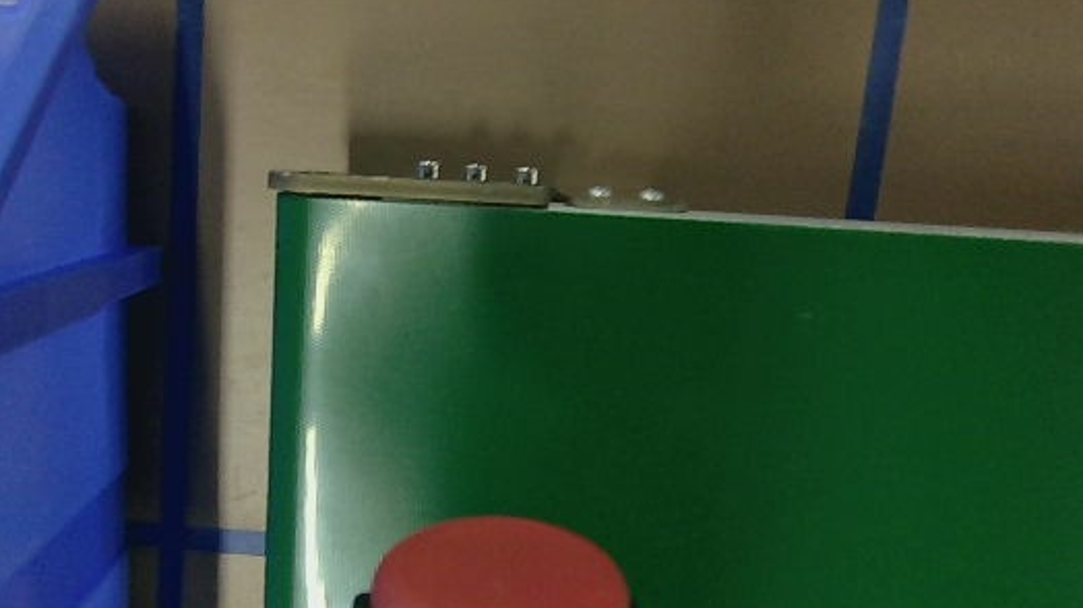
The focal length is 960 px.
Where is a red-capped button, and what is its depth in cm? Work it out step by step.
Location: (503, 596)
Opposite edges: (373, 597), (629, 597)
Size in pixels = 629 − 373 = 256 px
True size ≈ 3.9 cm
Depth = focal length × true size / size in pixels = 960 × 3.9 / 256 = 14.6 cm
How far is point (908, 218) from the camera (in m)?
0.34
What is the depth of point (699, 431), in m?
0.28
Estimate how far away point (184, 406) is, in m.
0.36
